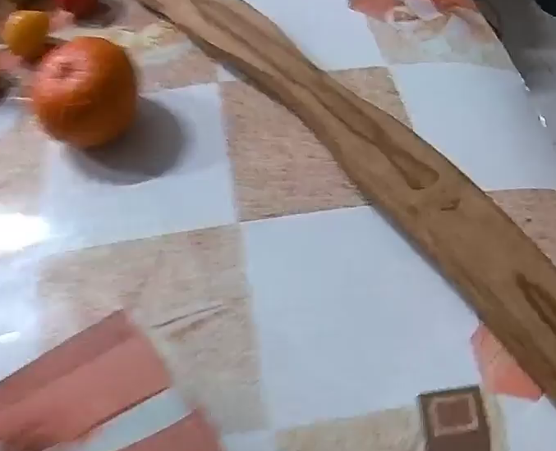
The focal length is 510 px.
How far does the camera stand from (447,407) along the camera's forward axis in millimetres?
127

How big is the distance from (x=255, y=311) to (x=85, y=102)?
84 millimetres

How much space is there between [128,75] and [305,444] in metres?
0.124

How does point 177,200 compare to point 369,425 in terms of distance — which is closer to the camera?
point 369,425

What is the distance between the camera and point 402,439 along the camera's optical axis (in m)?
0.123

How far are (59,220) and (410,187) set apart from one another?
0.111m

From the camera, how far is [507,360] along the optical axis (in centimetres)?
13.3

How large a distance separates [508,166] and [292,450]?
0.400 feet

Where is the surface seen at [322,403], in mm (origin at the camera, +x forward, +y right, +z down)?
(128, 12, 47)

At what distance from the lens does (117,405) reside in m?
0.126

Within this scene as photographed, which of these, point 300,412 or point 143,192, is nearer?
point 300,412

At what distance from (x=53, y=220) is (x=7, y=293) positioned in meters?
0.028

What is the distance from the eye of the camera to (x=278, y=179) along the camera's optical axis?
16.3 cm

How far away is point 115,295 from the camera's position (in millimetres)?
142

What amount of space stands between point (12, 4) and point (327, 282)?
0.217m

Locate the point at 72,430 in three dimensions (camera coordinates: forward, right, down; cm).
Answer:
(12.2, -5.7, 5.4)

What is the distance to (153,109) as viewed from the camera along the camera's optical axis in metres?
0.179

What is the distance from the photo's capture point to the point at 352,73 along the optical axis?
0.188 m

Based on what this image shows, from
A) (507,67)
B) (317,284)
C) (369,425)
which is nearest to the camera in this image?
(369,425)

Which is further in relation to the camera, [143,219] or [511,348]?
[143,219]

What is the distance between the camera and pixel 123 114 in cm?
15.8

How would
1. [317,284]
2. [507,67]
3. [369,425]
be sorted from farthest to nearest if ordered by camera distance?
1. [507,67]
2. [317,284]
3. [369,425]

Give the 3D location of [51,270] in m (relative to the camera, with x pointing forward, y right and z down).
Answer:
(0.146, -0.070, 0.012)
